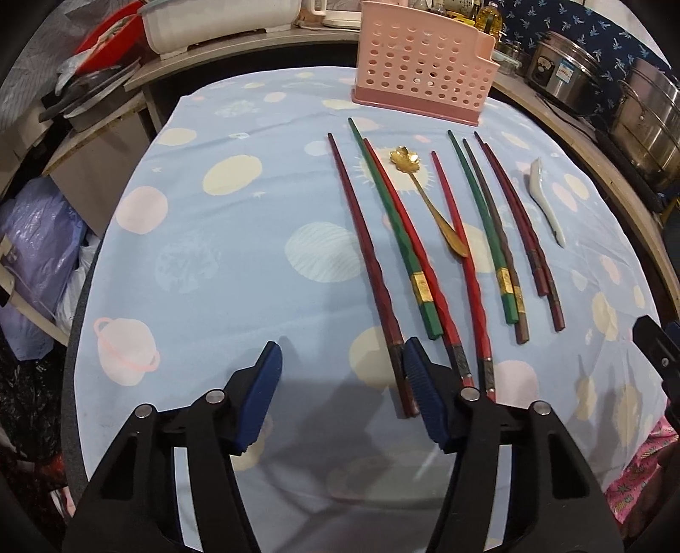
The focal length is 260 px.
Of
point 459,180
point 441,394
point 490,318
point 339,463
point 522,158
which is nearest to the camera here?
point 441,394

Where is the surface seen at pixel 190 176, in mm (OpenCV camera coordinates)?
(-132, -88, 190)

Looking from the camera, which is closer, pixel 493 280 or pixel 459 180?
pixel 493 280

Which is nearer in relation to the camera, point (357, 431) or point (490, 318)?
point (357, 431)

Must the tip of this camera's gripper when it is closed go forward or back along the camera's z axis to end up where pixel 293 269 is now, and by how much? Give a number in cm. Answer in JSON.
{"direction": "forward", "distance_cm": 2.1}

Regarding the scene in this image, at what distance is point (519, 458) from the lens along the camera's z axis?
2.02 inches

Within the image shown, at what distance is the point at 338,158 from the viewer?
209 millimetres

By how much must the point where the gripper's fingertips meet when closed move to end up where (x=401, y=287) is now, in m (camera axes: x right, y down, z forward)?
(0.036, -0.028, 0.021)

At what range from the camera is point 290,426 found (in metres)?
0.108

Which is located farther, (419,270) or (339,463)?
(419,270)

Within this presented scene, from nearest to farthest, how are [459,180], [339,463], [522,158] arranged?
[339,463] < [459,180] < [522,158]

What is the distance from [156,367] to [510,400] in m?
0.203

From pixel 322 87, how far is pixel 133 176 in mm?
282

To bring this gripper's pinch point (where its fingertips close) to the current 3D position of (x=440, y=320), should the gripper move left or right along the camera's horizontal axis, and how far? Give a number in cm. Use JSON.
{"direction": "right", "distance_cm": 5.7}

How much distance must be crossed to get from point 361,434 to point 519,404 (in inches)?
3.80

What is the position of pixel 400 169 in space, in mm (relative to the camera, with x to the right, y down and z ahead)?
(52, -92, 210)

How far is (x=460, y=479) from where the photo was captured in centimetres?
4.2

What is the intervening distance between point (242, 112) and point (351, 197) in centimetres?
20.7

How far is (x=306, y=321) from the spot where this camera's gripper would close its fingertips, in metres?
0.022

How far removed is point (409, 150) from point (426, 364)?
0.211 meters

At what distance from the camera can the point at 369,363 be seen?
12.7 cm

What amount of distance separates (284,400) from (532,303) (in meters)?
0.174

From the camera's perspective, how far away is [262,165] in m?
0.201

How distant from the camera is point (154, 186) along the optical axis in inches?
6.95

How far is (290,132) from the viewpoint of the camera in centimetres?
23.3

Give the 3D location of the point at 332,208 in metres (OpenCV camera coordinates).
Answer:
(-0.005, -0.047, 0.179)

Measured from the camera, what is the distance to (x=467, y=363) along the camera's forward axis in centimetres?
12.5
